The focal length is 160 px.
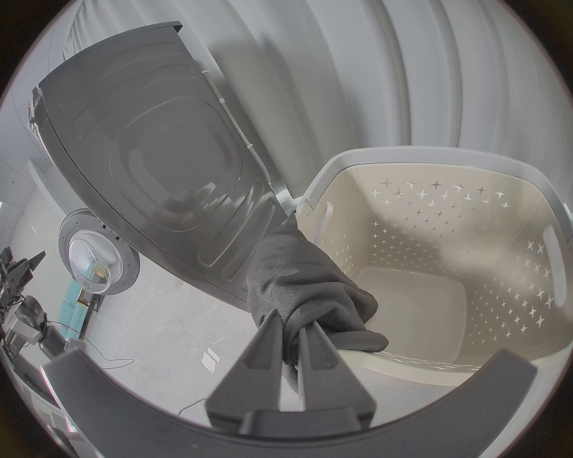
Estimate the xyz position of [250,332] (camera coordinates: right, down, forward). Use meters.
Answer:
(-0.120, 0.347, 0.450)

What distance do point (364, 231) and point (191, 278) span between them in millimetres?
403

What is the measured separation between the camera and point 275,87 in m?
0.428

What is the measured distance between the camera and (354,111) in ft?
1.374

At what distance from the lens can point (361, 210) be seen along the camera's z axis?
27.8 centimetres

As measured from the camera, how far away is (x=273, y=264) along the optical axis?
0.388ft

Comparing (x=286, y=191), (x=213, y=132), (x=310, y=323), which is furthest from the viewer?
(x=286, y=191)

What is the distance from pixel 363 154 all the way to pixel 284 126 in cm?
44.3

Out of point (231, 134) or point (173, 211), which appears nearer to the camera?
point (173, 211)

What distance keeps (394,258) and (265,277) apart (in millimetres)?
387

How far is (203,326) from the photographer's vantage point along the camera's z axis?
1.725 feet

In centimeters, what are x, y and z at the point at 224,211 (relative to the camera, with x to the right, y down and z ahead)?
(-15.7, -4.2, 37.6)

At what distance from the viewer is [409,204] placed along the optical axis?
0.226 meters

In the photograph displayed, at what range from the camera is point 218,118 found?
1.071 feet

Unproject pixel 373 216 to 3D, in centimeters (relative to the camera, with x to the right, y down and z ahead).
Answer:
(17.6, -2.3, 28.8)

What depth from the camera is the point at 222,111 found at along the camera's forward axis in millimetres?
333

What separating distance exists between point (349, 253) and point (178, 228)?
371 mm

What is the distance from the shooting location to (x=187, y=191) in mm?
291

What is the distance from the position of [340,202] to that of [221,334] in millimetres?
596

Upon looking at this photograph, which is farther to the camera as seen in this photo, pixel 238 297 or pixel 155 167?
pixel 238 297

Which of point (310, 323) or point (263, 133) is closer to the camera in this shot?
point (310, 323)

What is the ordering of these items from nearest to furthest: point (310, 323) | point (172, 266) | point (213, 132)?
1. point (310, 323)
2. point (172, 266)
3. point (213, 132)
